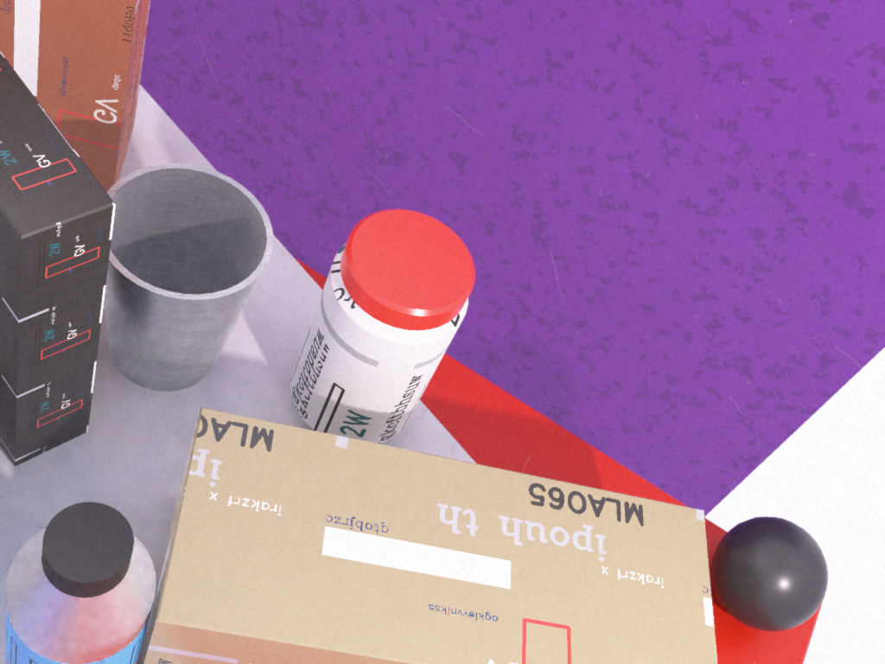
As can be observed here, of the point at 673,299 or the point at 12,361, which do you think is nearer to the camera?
the point at 12,361

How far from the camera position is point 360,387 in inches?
21.45

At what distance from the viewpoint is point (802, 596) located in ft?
1.855

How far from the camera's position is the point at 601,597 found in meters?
0.491

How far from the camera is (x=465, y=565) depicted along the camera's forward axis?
48.1 centimetres

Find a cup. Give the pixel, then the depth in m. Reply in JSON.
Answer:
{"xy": [183, 254], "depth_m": 0.580}

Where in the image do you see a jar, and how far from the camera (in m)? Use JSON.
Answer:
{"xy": [382, 325], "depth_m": 0.512}

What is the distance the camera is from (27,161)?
1.391 feet

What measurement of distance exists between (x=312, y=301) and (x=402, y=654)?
240 mm

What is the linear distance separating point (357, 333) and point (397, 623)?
0.424 ft

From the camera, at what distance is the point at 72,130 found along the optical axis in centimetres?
59.4

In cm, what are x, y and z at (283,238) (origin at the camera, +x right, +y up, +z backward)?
(-14.5, 8.5, -107.2)

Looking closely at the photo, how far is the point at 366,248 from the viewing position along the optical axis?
0.513 metres

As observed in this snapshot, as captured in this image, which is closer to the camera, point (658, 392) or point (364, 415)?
point (364, 415)

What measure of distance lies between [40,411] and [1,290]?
8.2 cm

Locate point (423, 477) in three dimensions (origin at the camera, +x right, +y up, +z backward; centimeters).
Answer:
(-0.8, -6.2, -49.9)

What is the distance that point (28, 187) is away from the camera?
0.418m

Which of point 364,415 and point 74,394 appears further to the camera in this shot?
point 364,415

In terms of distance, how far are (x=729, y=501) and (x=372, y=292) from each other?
1.212 m
